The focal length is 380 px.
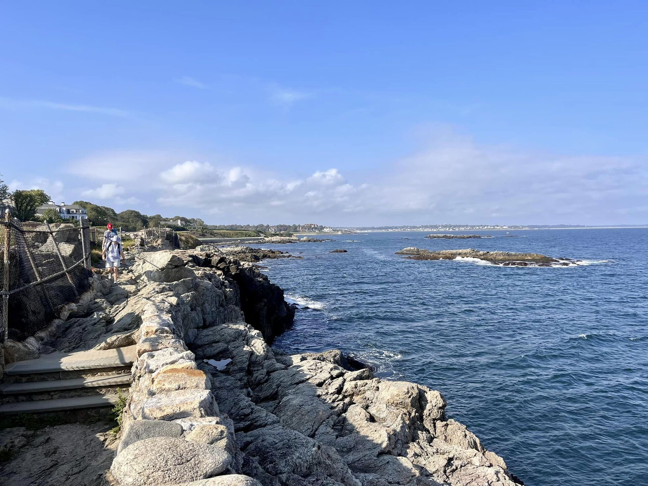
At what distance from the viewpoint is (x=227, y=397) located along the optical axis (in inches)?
363

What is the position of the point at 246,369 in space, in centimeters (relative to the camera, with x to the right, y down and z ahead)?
(-250, 406, 1216)

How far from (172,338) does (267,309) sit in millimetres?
22968

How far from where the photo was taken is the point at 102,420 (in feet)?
24.9

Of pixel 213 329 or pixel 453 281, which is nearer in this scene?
pixel 213 329

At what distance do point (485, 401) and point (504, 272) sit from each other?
50901 mm

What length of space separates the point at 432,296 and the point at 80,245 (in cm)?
3529

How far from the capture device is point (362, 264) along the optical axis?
7994 centimetres

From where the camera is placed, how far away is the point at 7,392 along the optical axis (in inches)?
303

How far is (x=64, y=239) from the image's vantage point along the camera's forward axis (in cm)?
1647

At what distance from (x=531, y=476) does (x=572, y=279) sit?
49866 mm

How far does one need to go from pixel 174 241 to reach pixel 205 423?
223 feet

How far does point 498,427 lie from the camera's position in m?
15.9

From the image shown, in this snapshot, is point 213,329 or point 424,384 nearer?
point 213,329

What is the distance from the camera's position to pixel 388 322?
105ft

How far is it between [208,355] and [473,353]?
1807cm

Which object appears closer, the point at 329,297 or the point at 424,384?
the point at 424,384

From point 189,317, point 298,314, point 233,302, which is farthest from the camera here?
point 298,314

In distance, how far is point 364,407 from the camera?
1062 cm

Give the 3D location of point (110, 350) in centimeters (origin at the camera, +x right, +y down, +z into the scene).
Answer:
(-540, 270, 955)

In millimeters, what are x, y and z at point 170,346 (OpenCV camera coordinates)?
(-3134, 2118, 7746)

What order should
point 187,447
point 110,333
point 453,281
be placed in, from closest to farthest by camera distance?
1. point 187,447
2. point 110,333
3. point 453,281

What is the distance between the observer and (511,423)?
16.2 metres
